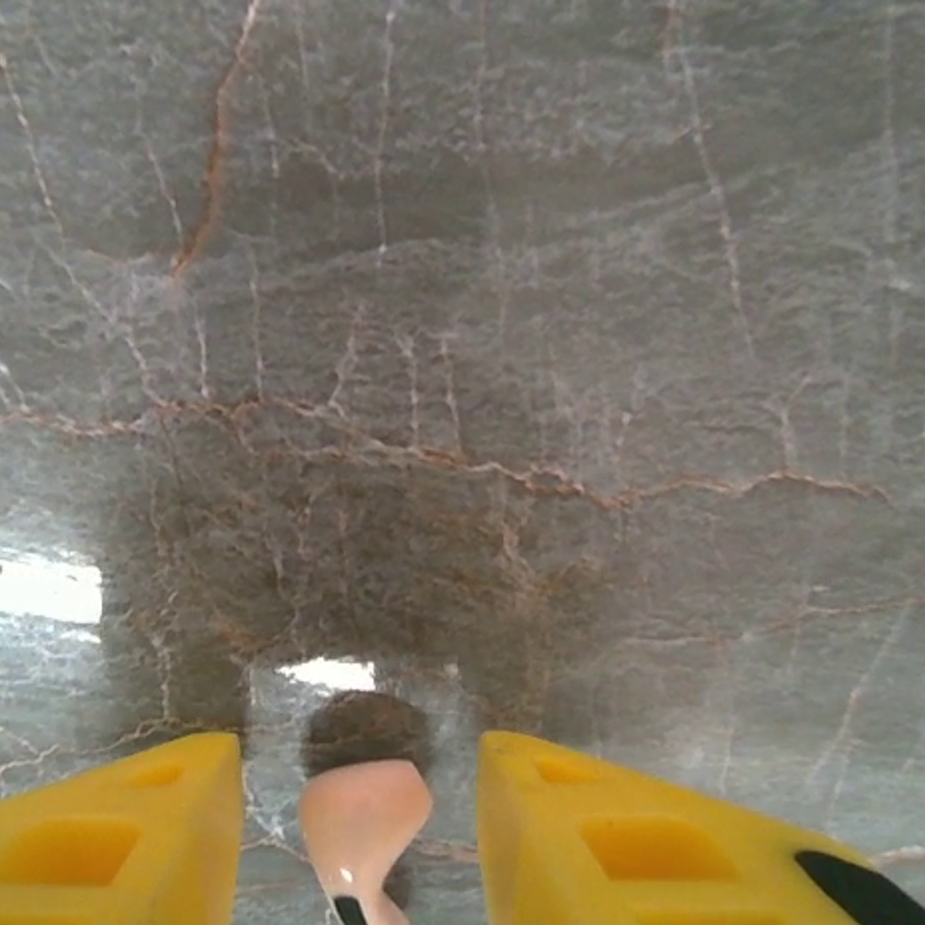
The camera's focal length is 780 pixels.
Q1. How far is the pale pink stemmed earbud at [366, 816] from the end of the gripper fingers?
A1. 7 mm.

